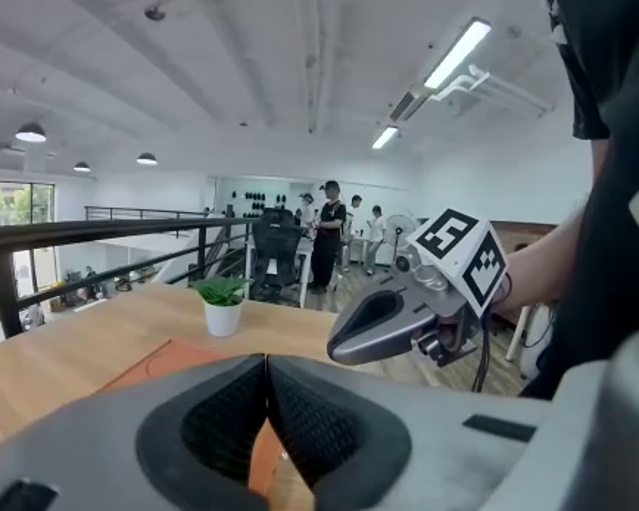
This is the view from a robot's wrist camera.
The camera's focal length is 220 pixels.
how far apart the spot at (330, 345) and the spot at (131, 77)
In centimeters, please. 535.8 cm
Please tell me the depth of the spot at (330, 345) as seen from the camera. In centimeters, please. That's 22.0 cm.
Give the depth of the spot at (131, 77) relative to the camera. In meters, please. 2.484 m, roughly.
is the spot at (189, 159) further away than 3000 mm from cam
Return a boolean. True
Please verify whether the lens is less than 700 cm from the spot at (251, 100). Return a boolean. True
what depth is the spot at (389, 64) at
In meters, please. About 2.726 m.
